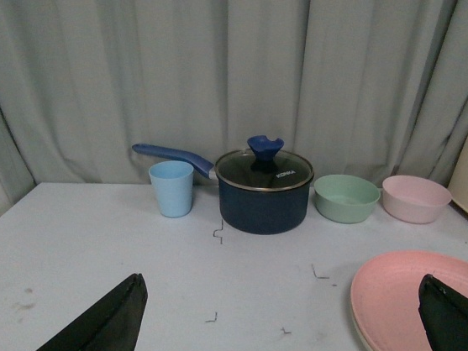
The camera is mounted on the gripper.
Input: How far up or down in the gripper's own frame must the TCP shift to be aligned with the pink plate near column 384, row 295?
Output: down 0.248 m
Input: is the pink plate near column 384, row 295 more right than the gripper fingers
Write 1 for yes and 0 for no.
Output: 1
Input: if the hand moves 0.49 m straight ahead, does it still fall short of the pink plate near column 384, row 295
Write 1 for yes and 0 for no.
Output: 0
